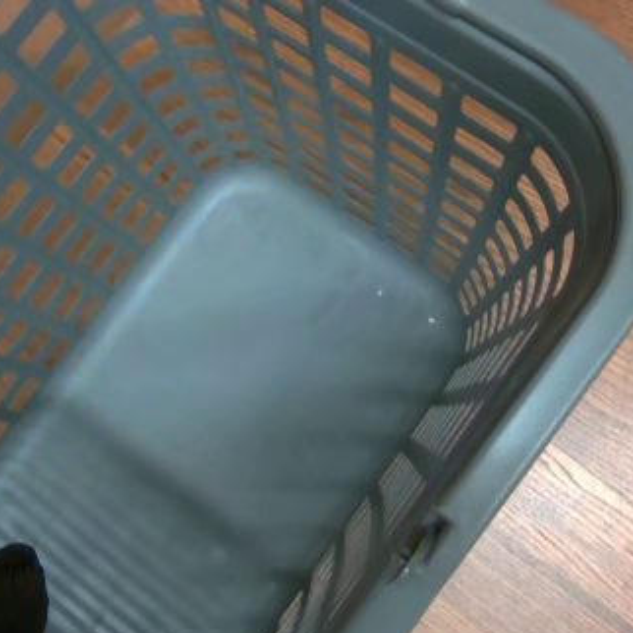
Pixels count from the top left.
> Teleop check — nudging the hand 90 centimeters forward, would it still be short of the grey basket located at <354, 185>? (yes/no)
No
